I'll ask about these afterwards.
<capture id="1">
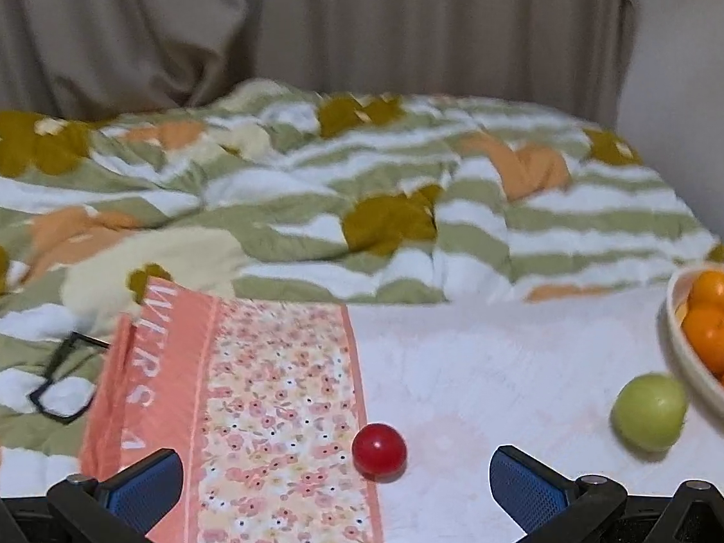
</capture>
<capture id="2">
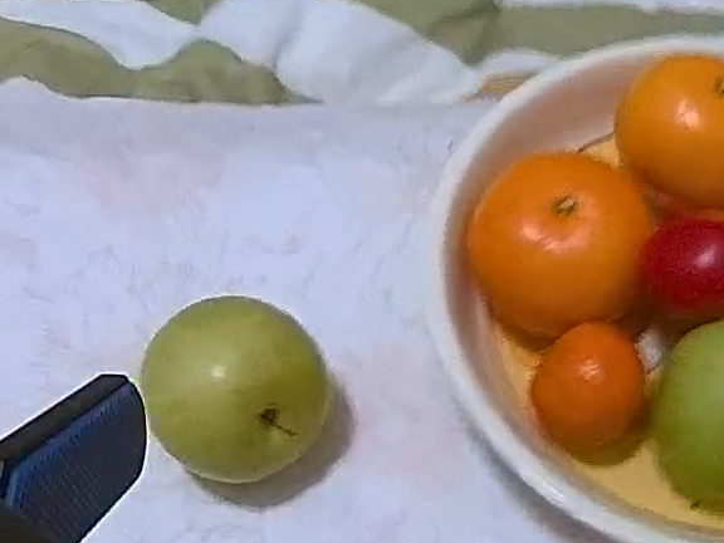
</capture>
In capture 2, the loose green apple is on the left.
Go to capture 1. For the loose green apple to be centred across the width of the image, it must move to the left.
